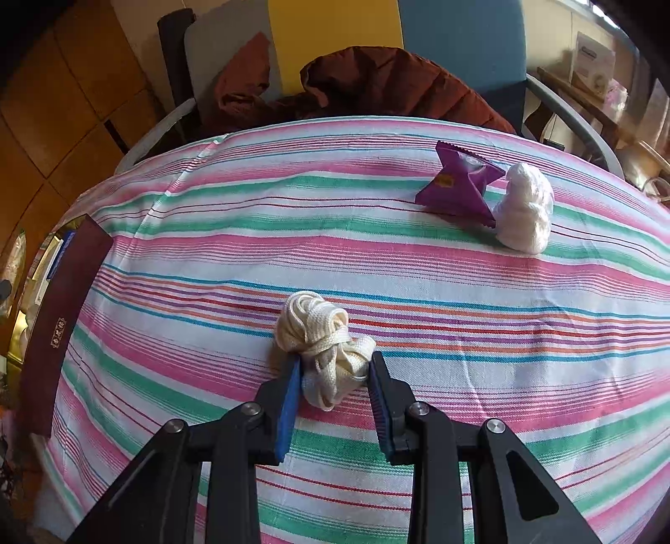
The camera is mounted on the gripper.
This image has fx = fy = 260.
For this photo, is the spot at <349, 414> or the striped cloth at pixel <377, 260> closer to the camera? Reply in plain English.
Of the spot at <349, 414> and the striped cloth at pixel <377, 260>, the lower depth value goes to the spot at <349, 414>.
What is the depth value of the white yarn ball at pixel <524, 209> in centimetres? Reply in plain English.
The white yarn ball at pixel <524, 209> is at a depth of 12.2 centimetres.
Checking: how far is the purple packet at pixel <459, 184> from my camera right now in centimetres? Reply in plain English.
The purple packet at pixel <459, 184> lies at roughly 13.9 centimetres from the camera.
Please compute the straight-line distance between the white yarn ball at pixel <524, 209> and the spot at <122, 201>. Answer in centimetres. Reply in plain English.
The straight-line distance between the white yarn ball at pixel <524, 209> and the spot at <122, 201> is 47.3 centimetres.
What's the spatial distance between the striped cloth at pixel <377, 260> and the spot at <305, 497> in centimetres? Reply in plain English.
From the striped cloth at pixel <377, 260> to the spot at <305, 497> it is 13.7 centimetres.
